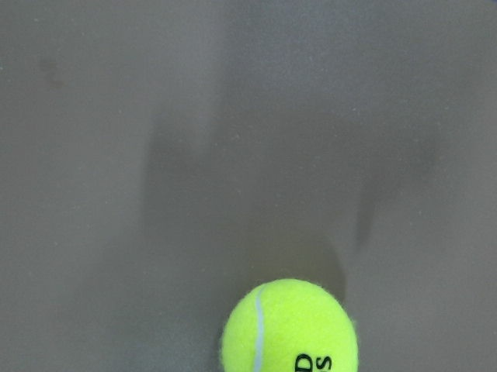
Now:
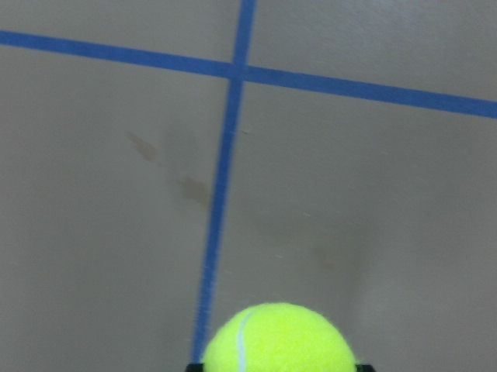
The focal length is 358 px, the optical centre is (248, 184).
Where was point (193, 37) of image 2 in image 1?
out of view
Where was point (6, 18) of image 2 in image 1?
out of view
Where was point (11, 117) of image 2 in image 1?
out of view
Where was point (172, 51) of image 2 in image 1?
out of view
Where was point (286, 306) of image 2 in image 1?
moved
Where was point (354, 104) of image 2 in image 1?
out of view
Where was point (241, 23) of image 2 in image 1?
out of view
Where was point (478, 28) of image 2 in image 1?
out of view
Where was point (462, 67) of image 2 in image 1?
out of view
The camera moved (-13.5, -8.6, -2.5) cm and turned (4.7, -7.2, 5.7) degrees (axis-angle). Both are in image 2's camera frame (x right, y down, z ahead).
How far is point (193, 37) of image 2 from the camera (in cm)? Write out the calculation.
Same point in image 1: out of view, so can't triangulate
Estimated depth ≈ 24.2 cm
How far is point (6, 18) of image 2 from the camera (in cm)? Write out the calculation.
Same point in image 1: out of view, so can't triangulate
Estimated depth ≈ 25.8 cm
